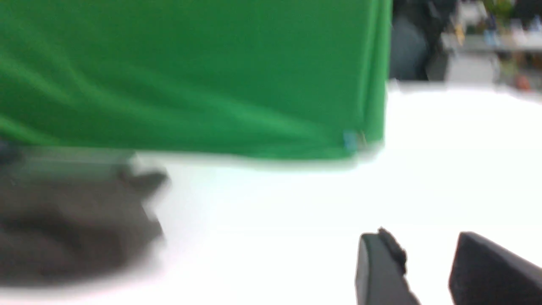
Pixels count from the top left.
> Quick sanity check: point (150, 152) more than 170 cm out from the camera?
No.
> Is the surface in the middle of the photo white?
Yes, the surface in the middle of the photo is white.
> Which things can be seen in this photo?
The photo shows a green sheet-like item, a dark blurry object on the left, a white surface, dark gripper fingers and a blurred background with assorted objects.
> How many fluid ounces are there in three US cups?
There are 24 US fluid ounces in three US cups.
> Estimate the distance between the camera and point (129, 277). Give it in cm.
It's about 41.3 cm away.
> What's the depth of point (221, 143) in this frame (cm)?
Roughly 69.9 cm.
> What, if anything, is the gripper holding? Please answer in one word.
Nothing
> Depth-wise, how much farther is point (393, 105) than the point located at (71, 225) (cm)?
The gap is 71.6 cm.
